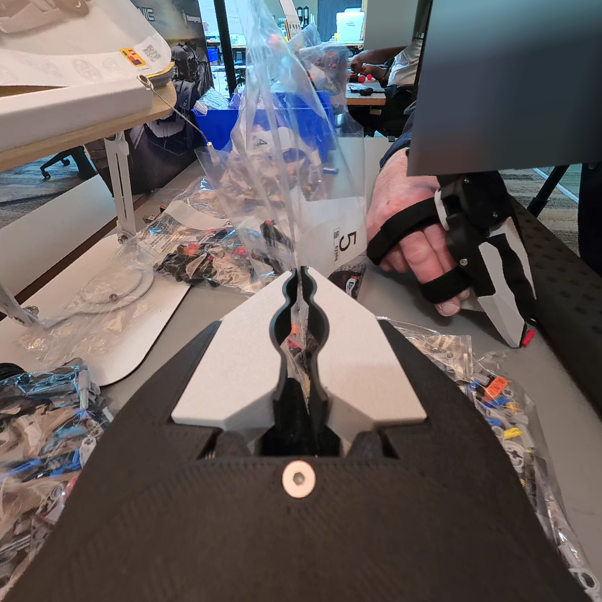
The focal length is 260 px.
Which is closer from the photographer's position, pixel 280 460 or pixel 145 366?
pixel 280 460

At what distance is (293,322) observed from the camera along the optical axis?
228mm

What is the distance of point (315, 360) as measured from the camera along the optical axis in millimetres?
80

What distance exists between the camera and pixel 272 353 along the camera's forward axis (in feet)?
0.267

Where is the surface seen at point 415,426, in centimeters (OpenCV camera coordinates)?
(2.7, 3.0, 6.3)

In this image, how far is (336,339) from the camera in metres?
0.086

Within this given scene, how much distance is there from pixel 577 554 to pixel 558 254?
0.942 ft

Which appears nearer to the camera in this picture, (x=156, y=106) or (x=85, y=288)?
(x=156, y=106)

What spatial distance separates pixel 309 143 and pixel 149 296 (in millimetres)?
241

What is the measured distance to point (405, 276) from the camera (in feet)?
1.011

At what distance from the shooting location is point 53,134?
0.178 metres

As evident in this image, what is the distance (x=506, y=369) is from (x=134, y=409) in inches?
10.63

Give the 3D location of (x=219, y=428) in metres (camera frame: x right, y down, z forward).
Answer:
(-0.019, 0.030, 0.062)

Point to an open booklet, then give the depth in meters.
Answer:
[66, 64], 0.193 meters

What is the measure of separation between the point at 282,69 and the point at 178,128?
0.543 m

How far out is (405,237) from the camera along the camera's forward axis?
0.234 metres

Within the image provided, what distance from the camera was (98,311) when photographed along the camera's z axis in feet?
0.878

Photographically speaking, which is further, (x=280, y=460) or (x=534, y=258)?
(x=534, y=258)
